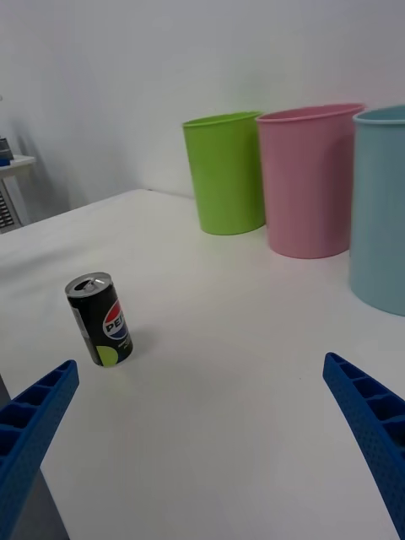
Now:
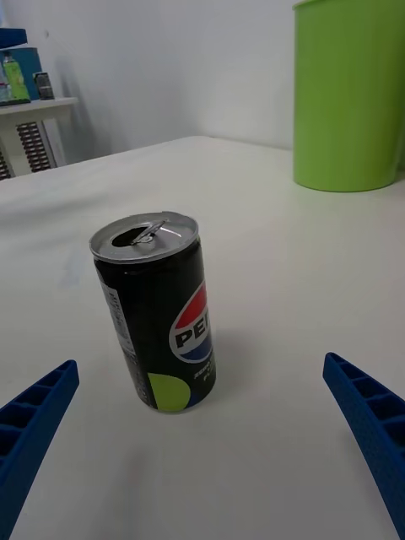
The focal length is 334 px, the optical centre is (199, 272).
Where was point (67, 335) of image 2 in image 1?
[52, 341]
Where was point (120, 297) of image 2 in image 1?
[80, 312]
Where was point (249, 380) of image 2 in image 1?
[149, 349]
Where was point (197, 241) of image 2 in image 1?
[110, 284]
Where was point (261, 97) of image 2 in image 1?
[180, 163]
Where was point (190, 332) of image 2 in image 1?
[112, 324]
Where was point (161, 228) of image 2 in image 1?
[95, 280]
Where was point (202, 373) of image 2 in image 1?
[122, 344]
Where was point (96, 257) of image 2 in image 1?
[67, 296]
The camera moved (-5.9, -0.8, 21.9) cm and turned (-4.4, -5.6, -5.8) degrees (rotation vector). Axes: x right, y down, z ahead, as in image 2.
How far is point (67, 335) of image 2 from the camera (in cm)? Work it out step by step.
Match in image 1: (52, 341)
Lens distortion: small
Corrected for the turn = (52, 341) rotated by (4.4, 5.6, 5.8) degrees = (86, 300)
Disparity in y = 300 − 335 = -35 px
Pixels from centre = 300 − 272 = 28 px
Depth = (focal length × move down − pixels from centre × move ahead) / disparity = (334 × (-0.8) − 28 × 21.9) / (-35) = (-267.2 − 613.2) / (-35) = -880.4 / (-35) = 25.2 cm
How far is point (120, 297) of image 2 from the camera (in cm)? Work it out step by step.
Match in image 1: (80, 312)
Lens distortion: small
Corrected for the turn = (80, 312) rotated by (4.4, 5.6, 5.8) degrees = (114, 275)
Disparity in y = 275 − 297 = -22 px
Pixels from centre = 275 − 272 = 3 px
Depth = (focal length × move down − pixels from centre × move ahead) / disparity = (334 × (-0.8) − 3 × 21.9) / (-22) = (-267.2 − 65.7) / (-22) = -332.9 / (-22) = 15.1 cm
